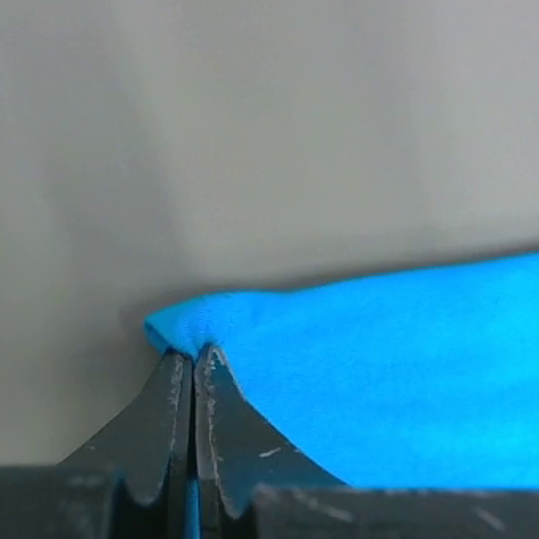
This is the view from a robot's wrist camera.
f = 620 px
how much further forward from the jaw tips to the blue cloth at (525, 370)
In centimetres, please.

Approx. 1.1 cm

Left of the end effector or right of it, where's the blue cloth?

Right

